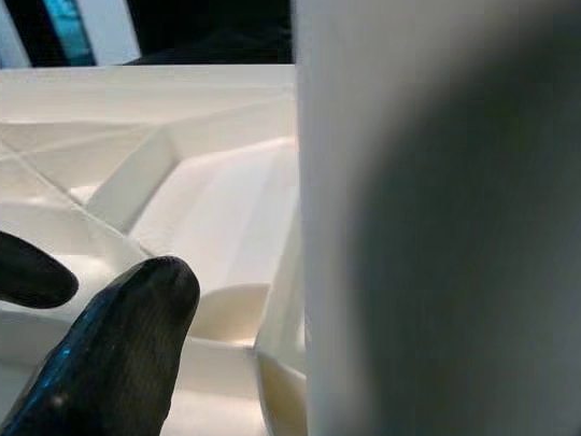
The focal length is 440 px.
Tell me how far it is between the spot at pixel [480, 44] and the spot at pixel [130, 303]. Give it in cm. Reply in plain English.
That's roughly 8.3 cm.

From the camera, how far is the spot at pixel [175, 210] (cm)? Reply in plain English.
25.2 cm.

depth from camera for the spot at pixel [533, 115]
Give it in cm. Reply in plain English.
About 8.4 cm from the camera.

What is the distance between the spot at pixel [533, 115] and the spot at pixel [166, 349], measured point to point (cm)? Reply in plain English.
~8.2 cm

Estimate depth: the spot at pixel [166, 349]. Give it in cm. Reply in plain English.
Somewhere near 7.9 cm.

